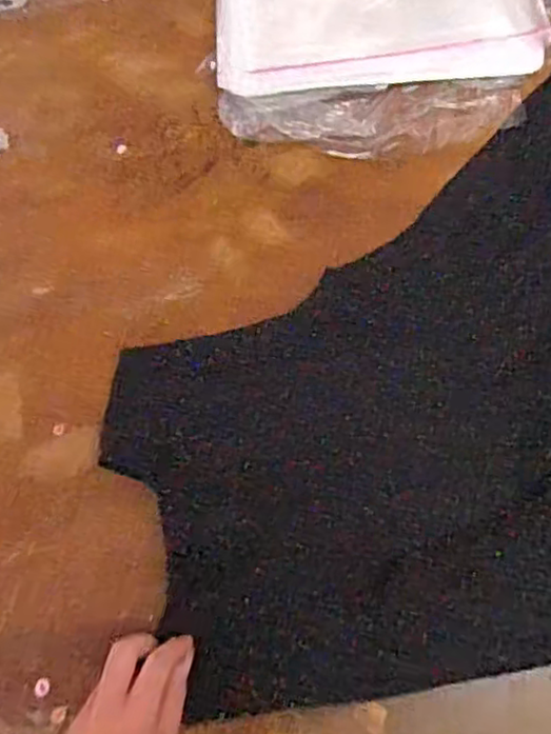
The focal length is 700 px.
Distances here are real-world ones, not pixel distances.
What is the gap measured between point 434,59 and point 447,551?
44.9 cm

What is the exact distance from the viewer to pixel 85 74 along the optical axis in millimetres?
699

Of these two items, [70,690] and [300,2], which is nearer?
[70,690]

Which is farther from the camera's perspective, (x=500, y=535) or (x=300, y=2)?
(x=300, y=2)

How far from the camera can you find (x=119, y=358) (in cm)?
62.4

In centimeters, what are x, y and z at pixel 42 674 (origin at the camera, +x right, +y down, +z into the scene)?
(-17.5, 22.7, 58.4)

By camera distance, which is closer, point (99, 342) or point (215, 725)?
point (215, 725)

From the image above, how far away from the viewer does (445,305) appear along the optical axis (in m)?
0.625

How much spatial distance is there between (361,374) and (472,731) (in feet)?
0.897

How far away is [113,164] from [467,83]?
353 millimetres

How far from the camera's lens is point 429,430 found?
60.8 cm

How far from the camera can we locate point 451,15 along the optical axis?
0.651m

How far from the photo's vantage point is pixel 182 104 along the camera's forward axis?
67.8cm

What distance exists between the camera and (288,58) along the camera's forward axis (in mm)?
656

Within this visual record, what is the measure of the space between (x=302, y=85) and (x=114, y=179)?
0.671ft

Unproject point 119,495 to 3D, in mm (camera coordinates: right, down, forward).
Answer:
(-126, 101, 602)

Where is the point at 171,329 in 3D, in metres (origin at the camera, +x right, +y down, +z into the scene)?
(-0.092, -0.036, 0.631)

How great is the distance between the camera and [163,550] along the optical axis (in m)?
0.591

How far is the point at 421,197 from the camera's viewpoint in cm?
62.8

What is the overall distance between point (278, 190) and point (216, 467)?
0.255 m

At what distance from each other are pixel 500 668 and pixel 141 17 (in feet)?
2.271
